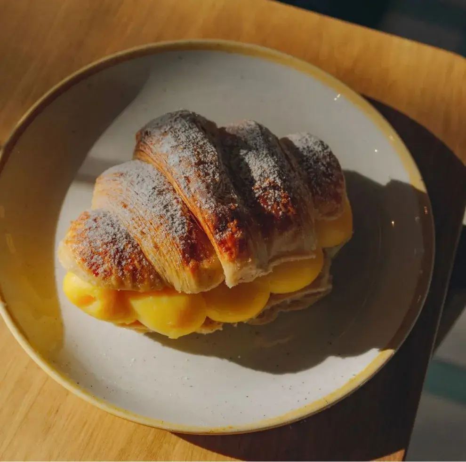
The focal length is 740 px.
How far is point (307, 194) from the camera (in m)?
0.360
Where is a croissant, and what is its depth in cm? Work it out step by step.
Position in the image: (208, 227)
Opposite edges: (65, 267), (345, 190)
Apparent size = √((345 − 65)² + (267 − 190)²) = 290 px
True size ≈ 14.0 cm
Distance = focal length × true size ÷ apparent size = 740 × 14.0 ÷ 290 = 35.7 cm
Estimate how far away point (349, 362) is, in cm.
37.8
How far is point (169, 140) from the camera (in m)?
0.357
